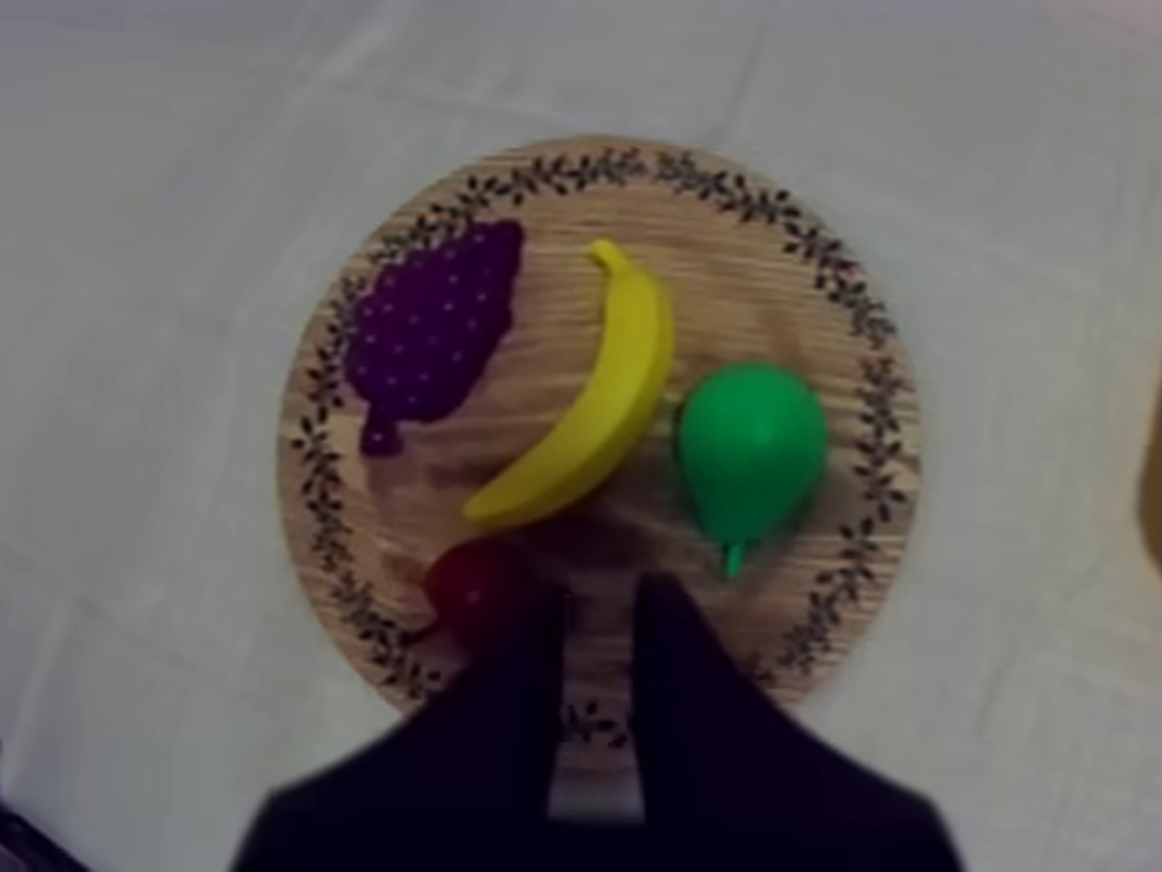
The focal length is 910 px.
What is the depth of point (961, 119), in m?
0.45
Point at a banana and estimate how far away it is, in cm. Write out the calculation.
Pixel: (555, 474)
Edges: (528, 522), (649, 274)
Size in pixels = sqrt((649 - 528)^2 + (522 - 274)^2) = 276 px
Real size ≈ 12.4 cm
Depth = focal length * real size / size in pixels = 910 * 12.4 / 276 = 40.9 cm
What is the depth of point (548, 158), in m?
0.44
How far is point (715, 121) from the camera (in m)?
0.45
